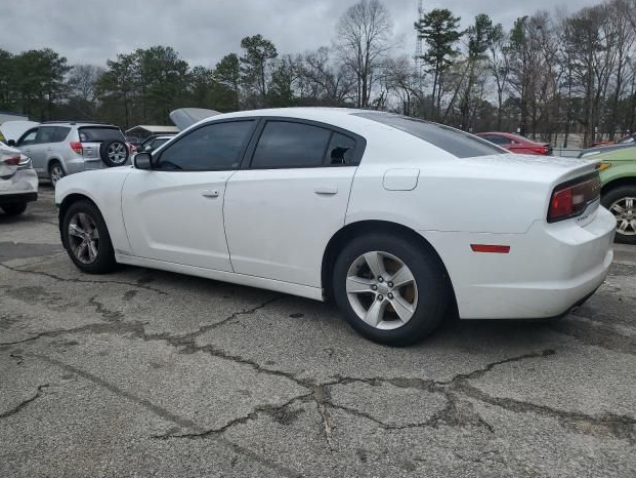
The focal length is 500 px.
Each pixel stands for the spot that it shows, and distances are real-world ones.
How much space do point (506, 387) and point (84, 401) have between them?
2.18 m

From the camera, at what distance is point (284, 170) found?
345cm

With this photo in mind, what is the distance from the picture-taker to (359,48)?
198ft

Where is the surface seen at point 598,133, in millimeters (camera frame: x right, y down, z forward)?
(28767, -10760, 50978)

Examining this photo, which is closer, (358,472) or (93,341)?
(358,472)

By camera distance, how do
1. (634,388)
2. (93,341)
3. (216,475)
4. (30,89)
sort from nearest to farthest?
(216,475) < (634,388) < (93,341) < (30,89)

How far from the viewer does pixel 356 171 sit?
123 inches

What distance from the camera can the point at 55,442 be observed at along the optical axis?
2.21 meters

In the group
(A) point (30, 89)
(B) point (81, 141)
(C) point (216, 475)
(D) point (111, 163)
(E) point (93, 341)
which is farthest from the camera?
(A) point (30, 89)

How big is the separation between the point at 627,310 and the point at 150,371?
3435mm

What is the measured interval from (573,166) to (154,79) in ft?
257

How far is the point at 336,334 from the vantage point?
133 inches

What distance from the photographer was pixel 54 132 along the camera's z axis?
42.7 ft

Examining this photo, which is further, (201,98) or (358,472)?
(201,98)

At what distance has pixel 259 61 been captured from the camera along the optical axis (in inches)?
2684

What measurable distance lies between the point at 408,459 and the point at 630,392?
1326 mm

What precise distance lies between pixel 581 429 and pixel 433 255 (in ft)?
3.72

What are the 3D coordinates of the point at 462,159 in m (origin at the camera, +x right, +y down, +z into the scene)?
(0.88, -0.48, 3.02)

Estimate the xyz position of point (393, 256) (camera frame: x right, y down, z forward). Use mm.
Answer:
(455, 107, 2991)

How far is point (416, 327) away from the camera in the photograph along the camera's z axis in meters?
2.98

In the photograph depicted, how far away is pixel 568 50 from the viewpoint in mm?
45894

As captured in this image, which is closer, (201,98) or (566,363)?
(566,363)

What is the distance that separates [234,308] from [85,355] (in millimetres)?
1146
